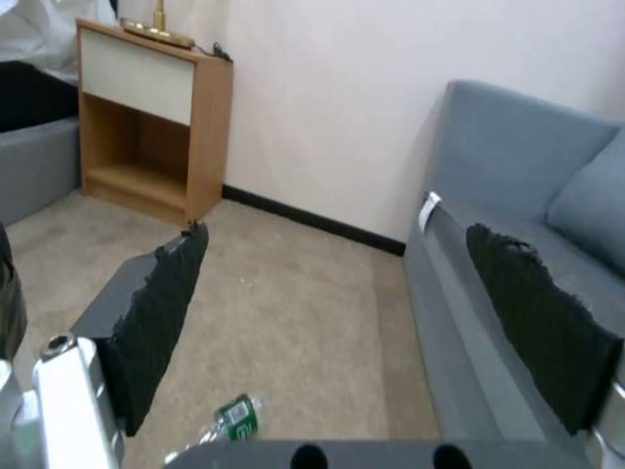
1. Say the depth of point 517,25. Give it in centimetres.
In this image, the depth of point 517,25 is roughly 111.4 centimetres.
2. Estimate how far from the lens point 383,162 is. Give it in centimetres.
Looking through the camera, point 383,162 is about 129.5 centimetres away.
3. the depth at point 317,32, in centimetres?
The camera is separated from point 317,32 by 121.0 centimetres.
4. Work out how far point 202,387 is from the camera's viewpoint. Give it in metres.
In camera coordinates, point 202,387 has a depth of 0.641 metres.
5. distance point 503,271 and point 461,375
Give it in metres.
The estimated distance from point 461,375 to point 503,271 is 0.592 metres.
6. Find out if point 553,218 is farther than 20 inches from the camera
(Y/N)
Y
